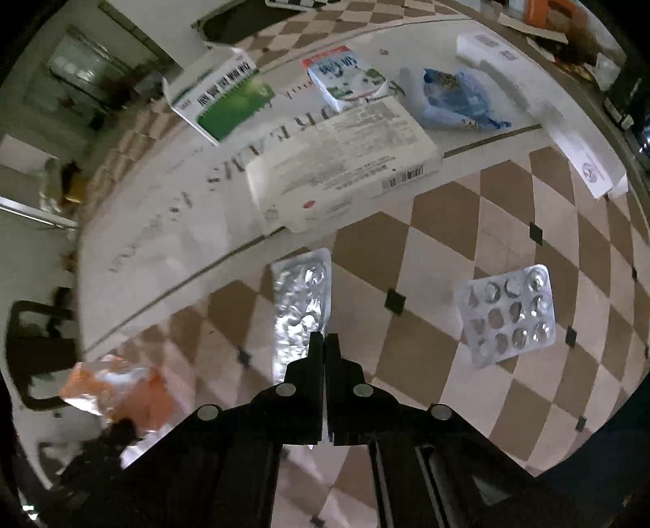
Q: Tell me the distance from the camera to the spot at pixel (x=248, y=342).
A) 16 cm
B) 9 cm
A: A
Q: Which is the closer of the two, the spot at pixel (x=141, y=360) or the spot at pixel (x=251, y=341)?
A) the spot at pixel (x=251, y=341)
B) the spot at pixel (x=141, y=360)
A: A
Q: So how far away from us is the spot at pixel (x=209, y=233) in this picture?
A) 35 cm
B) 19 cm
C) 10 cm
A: B
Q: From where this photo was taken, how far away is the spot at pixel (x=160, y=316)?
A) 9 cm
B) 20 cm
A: B
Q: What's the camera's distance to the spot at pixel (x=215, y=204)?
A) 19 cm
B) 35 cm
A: A
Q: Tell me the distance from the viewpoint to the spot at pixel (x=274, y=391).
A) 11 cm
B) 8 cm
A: B
